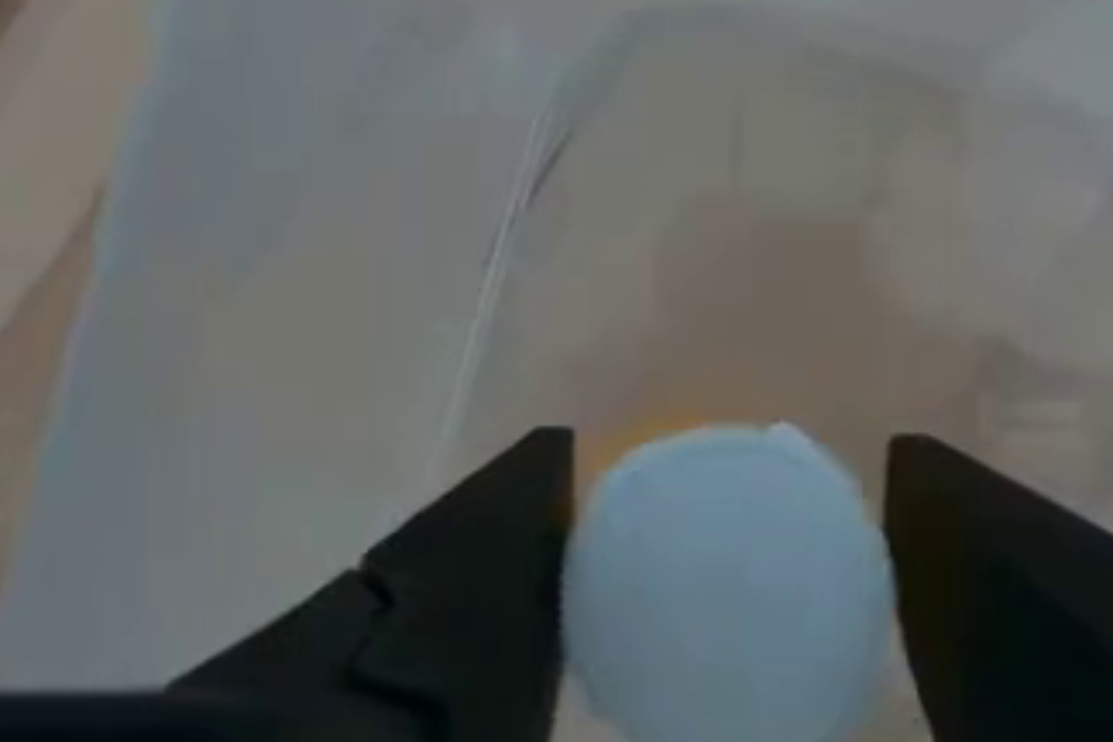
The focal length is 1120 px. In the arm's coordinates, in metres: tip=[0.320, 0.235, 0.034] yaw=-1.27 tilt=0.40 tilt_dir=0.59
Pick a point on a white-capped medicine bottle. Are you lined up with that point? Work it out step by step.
White-capped medicine bottle: at (729, 596)
Going straight down, the gripper lands at: (754, 496)
Offset right in the picture ≈ -0.001 m
Offset up in the picture ≈ -0.005 m
Picture right, in the arm's axes = (cos(yaw), sin(yaw)) = (cos(-1.27), sin(-1.27)) = (0.296, -0.955)
Picture up, in the arm's axes = (-sin(yaw), cos(yaw)) = (0.955, 0.296)
Move = offset right · picture right + offset up · picture up = -0.001 · (0.296, -0.955) + (-0.005) · (0.955, 0.296) = (-0.005, -0.001) m
New position = tip + move = (0.320, 0.235) + (-0.005, -0.001) = (0.315, 0.234) m
Length of the move = √((-0.005)² + (-0.001)²) = 0.005 m
Lined up (within 0.02 m)? 0.005 < 0.02, so yes
